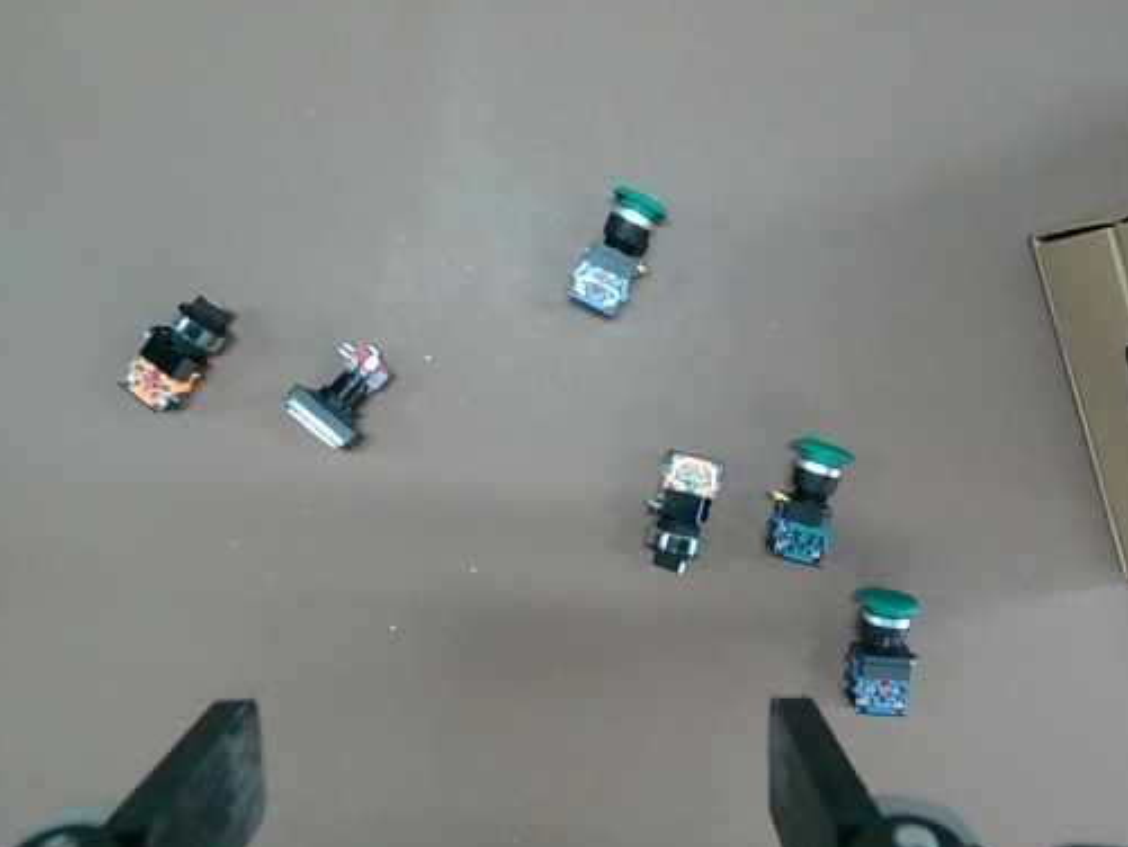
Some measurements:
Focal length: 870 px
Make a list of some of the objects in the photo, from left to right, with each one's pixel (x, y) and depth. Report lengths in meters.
1. green-topped small robot: [602, 280]; 0.552 m
2. green-topped small robot: [800, 523]; 0.560 m
3. green-topped small robot: [881, 661]; 0.562 m

